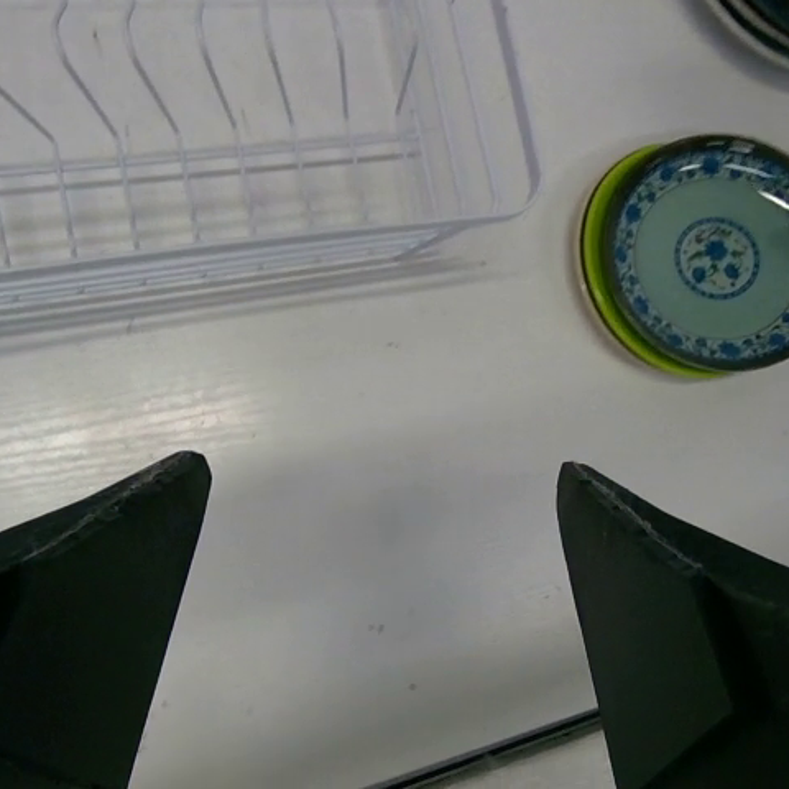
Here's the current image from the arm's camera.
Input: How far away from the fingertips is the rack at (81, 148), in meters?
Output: Distance is 0.292 m.
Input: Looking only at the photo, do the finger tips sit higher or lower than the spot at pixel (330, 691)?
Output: The finger tips are higher in the photo.
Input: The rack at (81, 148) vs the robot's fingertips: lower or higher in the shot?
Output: In the shot, the rack at (81, 148) appears higher than the robot's fingertips.
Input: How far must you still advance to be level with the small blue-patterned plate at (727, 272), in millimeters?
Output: Still 241 mm.
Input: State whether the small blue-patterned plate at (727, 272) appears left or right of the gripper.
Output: Right, that's it.
